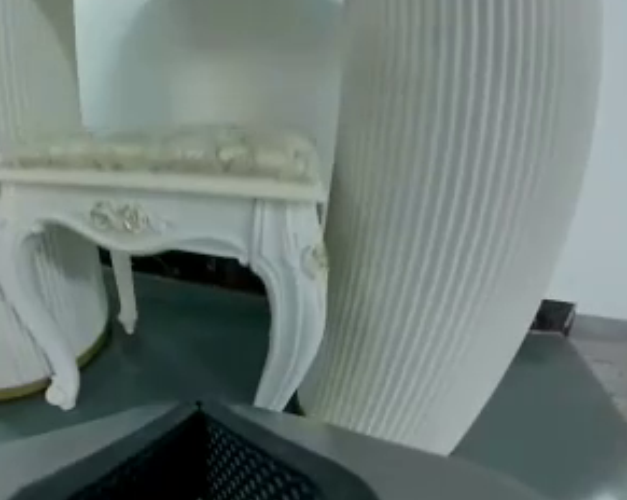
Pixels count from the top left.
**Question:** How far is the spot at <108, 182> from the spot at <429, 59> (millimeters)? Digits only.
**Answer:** 274

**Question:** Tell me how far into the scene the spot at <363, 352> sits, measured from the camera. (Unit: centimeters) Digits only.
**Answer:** 35.3

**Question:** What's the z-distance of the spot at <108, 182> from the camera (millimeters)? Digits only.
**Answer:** 225

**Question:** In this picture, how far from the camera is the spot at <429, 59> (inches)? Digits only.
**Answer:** 9.4

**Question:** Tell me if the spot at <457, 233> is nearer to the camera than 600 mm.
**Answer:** yes

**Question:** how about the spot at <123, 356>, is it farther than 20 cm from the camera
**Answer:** yes

